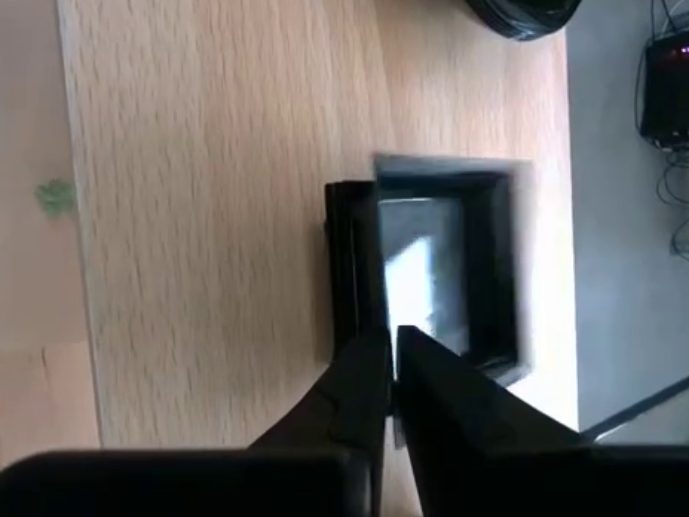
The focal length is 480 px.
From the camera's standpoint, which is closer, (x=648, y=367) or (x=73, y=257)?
(x=73, y=257)

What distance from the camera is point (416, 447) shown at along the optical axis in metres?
0.085

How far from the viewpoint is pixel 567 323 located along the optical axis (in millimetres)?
212

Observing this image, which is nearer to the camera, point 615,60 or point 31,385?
point 31,385

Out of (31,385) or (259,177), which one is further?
(31,385)

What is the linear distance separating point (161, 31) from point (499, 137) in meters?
0.124

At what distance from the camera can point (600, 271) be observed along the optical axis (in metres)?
2.047

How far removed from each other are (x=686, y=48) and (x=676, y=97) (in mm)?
225

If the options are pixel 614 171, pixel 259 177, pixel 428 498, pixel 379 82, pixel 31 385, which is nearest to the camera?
pixel 428 498

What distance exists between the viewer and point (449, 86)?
167mm

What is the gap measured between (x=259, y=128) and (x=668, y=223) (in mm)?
2818

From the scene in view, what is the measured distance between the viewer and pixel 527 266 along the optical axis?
191 mm

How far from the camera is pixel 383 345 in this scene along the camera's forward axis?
9.2 cm

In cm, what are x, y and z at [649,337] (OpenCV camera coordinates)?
(148.0, 38.5, 229.9)

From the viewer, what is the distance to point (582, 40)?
6.582 ft

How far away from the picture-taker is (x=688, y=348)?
100.77 inches

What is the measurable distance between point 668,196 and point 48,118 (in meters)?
2.809

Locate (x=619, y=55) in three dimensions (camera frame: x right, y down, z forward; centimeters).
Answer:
(125.5, -92.4, 216.4)

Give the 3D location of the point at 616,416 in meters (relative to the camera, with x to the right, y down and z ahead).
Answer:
(1.233, 0.716, 2.146)

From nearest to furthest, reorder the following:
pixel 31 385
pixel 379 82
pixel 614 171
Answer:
pixel 379 82, pixel 31 385, pixel 614 171

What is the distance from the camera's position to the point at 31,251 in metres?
0.222

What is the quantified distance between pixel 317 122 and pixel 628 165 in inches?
97.12

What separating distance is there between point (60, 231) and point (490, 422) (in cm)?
22.9
